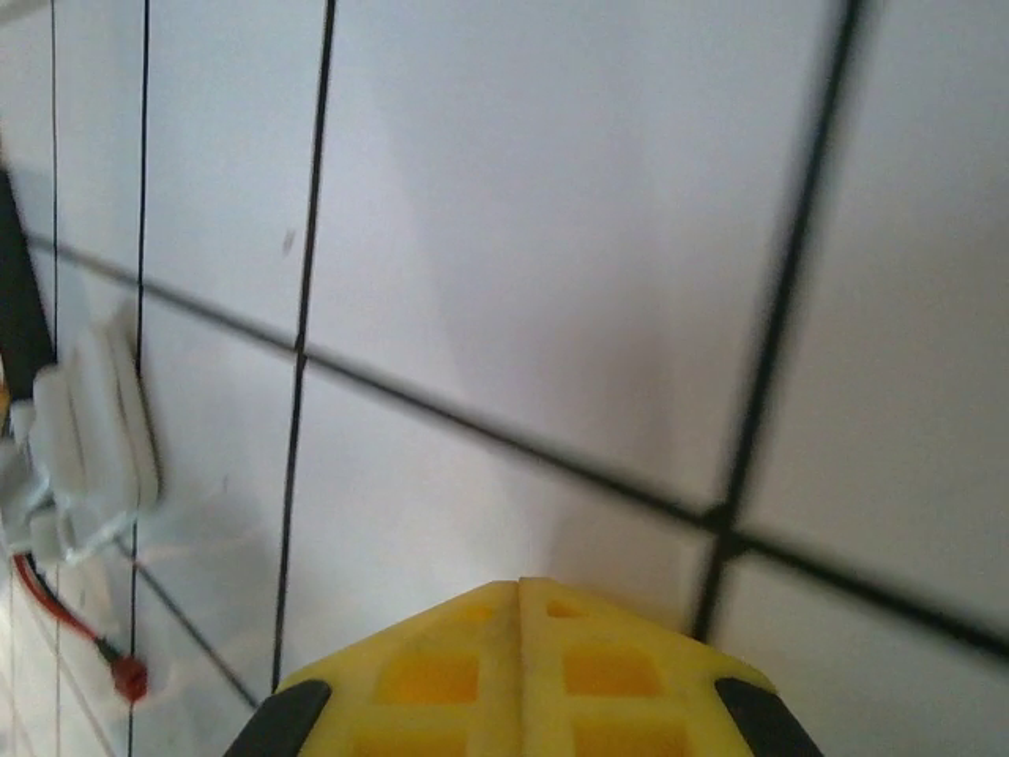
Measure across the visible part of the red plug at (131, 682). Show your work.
Real span ≈ 1.6 cm
Opposite edges: (125, 656), (136, 700)
Span in the image = √((136 - 125)² + (700 - 656)²) = 45 px
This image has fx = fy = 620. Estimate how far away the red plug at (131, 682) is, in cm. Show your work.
Depth = focal length · real span / span in the image = 620 · 1.6 / 45 = 22.0 cm
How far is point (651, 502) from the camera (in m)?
0.09
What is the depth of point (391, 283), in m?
0.12
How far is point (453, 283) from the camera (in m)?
0.11
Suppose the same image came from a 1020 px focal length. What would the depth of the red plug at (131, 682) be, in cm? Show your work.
Depth = focal length · real span / span in the image = 1020 · 1.6 / 45 = 36.3 cm
